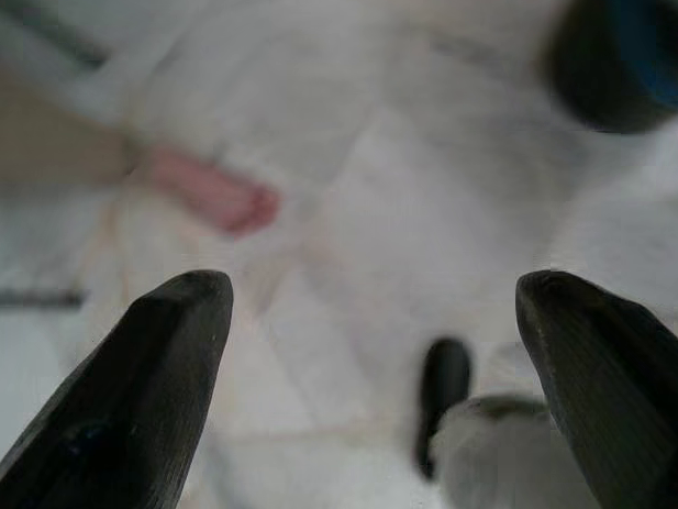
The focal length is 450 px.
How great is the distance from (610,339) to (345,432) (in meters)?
0.58

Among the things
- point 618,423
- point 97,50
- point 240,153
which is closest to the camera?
point 618,423

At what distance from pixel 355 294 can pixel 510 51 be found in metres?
0.58

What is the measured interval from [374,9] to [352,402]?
707mm

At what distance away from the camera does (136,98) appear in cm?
81.8

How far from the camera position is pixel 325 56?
2.569 ft

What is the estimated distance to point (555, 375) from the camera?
0.08m

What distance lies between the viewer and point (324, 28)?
2.652 feet

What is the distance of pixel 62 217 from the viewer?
0.78 m

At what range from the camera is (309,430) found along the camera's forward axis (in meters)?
0.61

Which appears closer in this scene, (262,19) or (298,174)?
(298,174)

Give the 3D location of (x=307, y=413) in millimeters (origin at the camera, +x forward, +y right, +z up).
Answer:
(609, -44, -223)

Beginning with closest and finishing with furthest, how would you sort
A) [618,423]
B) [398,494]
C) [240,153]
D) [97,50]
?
[618,423]
[398,494]
[240,153]
[97,50]

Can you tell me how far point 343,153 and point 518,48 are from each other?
0.45m

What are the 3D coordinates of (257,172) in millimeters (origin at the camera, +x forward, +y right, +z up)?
(677, -126, 128)

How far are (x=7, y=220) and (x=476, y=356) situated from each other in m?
0.86

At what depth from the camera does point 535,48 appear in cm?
82.5

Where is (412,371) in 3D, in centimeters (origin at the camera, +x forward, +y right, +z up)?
(59.9, 10.2, -16.1)

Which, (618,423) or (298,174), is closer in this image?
(618,423)

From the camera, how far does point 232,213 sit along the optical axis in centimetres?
63.7

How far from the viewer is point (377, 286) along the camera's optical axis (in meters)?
0.62

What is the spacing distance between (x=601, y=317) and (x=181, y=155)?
68.5cm
